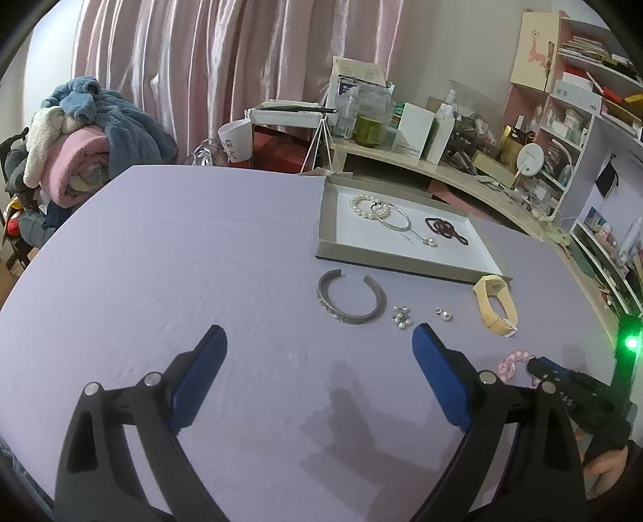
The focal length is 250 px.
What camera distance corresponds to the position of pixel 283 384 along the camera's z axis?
17.5 cm

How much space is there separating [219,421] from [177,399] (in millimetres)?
113

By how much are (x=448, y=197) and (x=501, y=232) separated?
0.34 m

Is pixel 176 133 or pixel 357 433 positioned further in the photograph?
pixel 176 133

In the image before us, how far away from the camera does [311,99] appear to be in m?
0.88

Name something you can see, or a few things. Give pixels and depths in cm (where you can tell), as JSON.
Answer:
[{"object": "pearl bracelet", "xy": [367, 206]}, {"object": "lilac-covered desk", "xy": [180, 249], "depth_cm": 26.1}, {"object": "shallow grey tray", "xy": [396, 267], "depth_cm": 28.8}, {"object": "single pearl charm", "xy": [444, 314], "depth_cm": 24.9}, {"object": "thin silver hoop necklace", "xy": [396, 219]}, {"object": "dark beaded strand", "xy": [444, 229]}]

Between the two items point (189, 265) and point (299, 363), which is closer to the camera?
point (299, 363)

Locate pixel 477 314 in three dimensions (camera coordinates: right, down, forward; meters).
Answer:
(0.197, 0.065, 0.262)

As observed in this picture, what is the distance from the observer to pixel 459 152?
89.0 centimetres

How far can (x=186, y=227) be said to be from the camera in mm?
291

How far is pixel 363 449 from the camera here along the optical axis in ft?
0.47

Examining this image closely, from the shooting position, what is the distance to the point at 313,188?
41.8 centimetres

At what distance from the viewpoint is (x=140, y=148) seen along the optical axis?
68.4cm

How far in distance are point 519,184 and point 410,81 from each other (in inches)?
26.74

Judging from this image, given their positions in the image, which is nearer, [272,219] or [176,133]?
[272,219]

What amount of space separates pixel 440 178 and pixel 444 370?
0.79 m

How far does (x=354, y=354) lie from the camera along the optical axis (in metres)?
0.20

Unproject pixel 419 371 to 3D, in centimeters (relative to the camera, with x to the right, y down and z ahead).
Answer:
(9.1, 10.0, 19.8)
